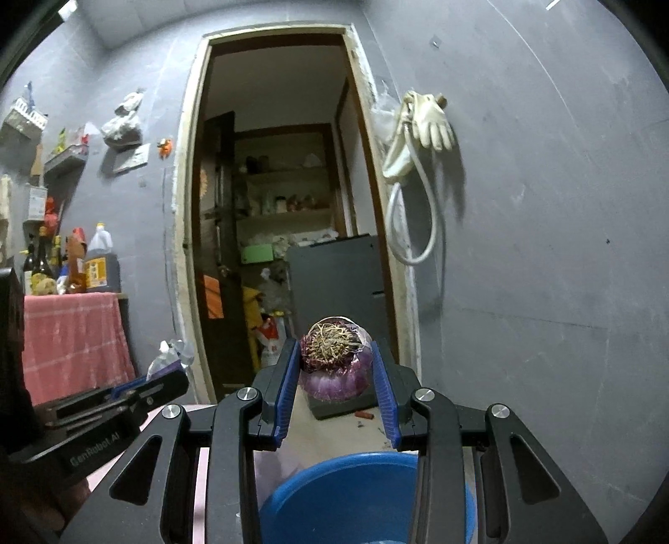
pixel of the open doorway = <284, 218>
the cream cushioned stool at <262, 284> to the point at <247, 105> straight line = Cream cushioned stool not visible
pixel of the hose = <420, 167>
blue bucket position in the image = <360, 494>
